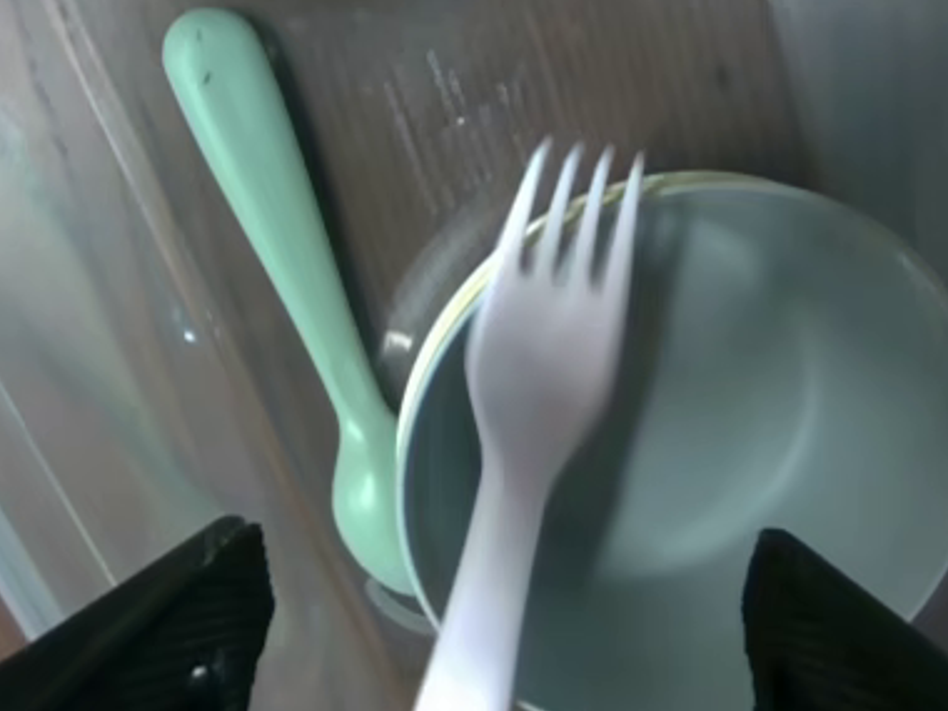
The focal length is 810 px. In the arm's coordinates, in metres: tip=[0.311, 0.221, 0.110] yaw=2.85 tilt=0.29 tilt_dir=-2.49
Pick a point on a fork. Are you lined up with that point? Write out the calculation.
Fork: pixel (550, 318)
Spot straight below the gripper: (442, 416)
Gap right in the image ≈ 0.020 m
Gap up in the image ≈ 0.020 m
Image right, in the arm's axes = (cos(yaw), sin(yaw)) = (cos(2.85), sin(2.85)) = (-0.958, 0.287)
Image up, in the arm's axes = (-sin(yaw), cos(yaw)) = (-0.287, -0.958)
Move = gap right × image right + gap up × image up = 0.020 × (-0.958, 0.287) + 0.020 × (-0.287, -0.958) = (-0.025, -0.013) m
Goal = tip + move = (0.311, 0.221) + (-0.025, -0.013) = (0.286, 0.208) m
Length of the move = √((-0.025)² + (-0.013)²) = 0.028 m
Lined up (within 0.02 m)? 0.028 ≥ 0.02, so no
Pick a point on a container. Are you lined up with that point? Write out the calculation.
Container: pixel (861, 23)
Spot straight below the gripper: (442, 416)
Gap right in the image ≈ 0.116 m
Gap up in the image ≈ 0.081 m
Image right, in the arm's axes = (cos(yaw), sin(yaw)) = (cos(2.85), sin(2.85)) = (-0.958, 0.287)
Image up, in the arm's axes = (-sin(yaw), cos(yaw)) = (-0.287, -0.958)
Move = gap right × image right + gap up × image up = 0.116 × (-0.958, 0.287) + 0.081 × (-0.287, -0.958) = (-0.134, -0.044) m
Goal = tip + move = (0.311, 0.221) + (-0.134, -0.044) = (0.177, 0.177) m
Length of the move = √((-0.134)² + (-0.044)²) = 0.141 m
Lined up (within 0.02 m)? 0.141 ≥ 0.02, so no
